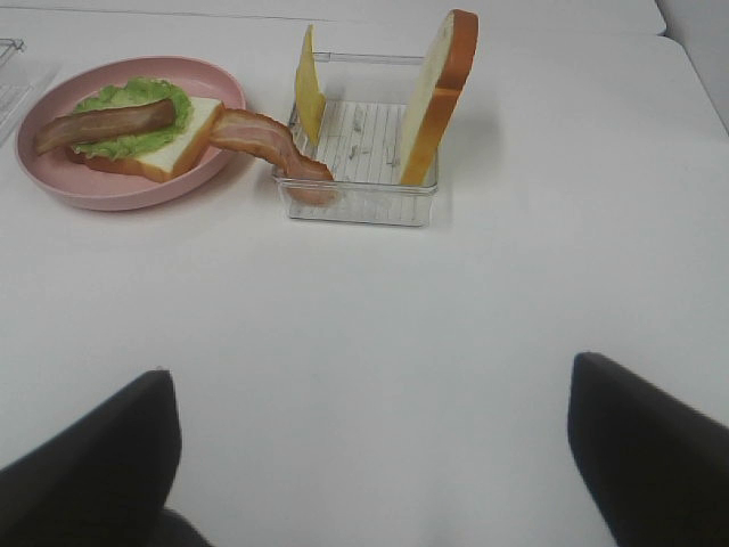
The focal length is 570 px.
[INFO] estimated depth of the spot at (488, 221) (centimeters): 46.9
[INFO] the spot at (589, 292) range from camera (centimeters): 42.0
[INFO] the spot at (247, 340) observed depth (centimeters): 40.0
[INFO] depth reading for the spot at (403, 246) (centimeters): 45.2
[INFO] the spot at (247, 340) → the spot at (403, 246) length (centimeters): 14.1
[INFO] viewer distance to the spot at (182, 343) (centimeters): 39.9
